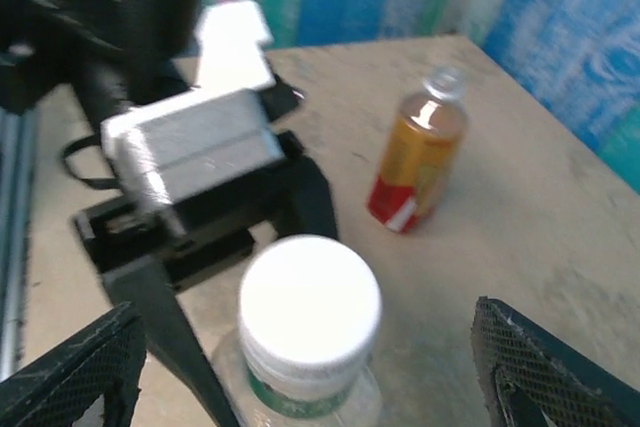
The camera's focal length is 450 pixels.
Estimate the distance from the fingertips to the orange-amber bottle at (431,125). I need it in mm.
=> The fingertips are 324 mm from the orange-amber bottle at (431,125).
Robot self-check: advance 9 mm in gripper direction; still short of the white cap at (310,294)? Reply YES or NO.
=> YES
